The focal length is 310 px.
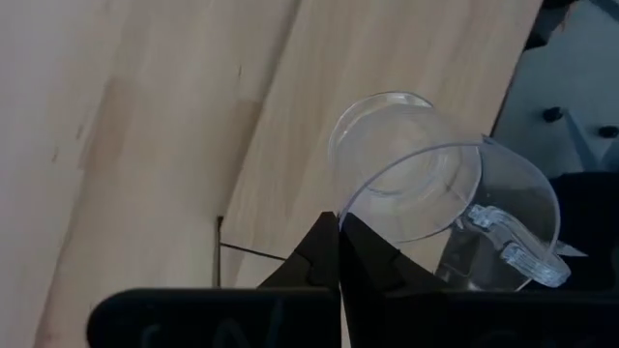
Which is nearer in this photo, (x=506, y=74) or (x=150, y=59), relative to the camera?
(x=150, y=59)

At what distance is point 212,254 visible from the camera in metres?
0.271

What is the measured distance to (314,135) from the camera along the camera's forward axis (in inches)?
9.28

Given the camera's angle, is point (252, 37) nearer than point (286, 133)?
No

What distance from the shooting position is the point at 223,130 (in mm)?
258

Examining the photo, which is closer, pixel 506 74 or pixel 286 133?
pixel 286 133

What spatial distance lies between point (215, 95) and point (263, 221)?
109 mm

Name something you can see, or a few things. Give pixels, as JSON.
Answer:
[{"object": "clear plastic cup", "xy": [427, 197]}]

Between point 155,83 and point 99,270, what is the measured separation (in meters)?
0.155

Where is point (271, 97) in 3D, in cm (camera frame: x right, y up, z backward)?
(-2.9, 5.7, -22.2)

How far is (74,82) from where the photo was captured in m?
0.225

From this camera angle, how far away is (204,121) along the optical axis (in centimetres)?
25.3

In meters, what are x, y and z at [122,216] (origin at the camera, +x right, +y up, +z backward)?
(-0.151, -0.031, -0.247)

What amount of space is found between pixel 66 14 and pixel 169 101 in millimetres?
87

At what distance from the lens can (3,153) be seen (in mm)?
220

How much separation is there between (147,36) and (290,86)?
11.6cm

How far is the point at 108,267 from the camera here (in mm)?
250

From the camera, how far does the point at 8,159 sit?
22.2cm
